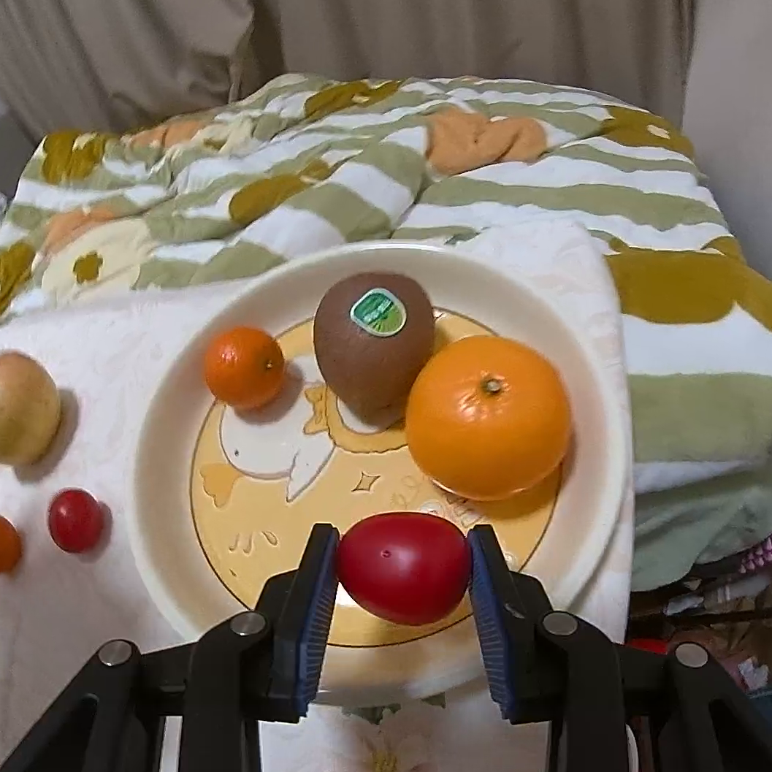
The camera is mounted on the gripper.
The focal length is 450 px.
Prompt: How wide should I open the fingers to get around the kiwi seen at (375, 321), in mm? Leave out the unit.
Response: 49

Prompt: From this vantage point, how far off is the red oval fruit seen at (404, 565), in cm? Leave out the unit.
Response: 10.4

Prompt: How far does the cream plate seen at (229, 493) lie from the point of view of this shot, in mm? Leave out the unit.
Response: 187

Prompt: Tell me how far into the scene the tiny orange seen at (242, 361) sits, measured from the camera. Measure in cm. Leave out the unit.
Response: 18.2

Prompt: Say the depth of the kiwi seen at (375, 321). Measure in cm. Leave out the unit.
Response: 16.8

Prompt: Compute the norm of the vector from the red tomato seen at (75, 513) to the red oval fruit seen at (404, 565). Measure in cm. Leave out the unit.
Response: 17.5

